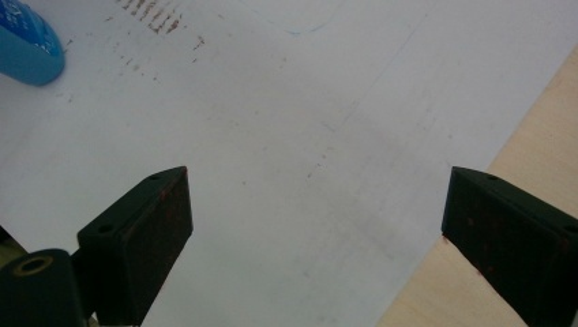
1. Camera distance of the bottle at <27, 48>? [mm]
~242 mm
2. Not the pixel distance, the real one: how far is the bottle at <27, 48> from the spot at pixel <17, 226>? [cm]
~15.0 cm
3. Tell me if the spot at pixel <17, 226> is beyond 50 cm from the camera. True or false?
False
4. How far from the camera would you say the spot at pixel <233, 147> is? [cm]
~25.3 cm
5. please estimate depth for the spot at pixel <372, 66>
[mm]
~262 mm
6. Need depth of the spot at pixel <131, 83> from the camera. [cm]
~26.9 cm
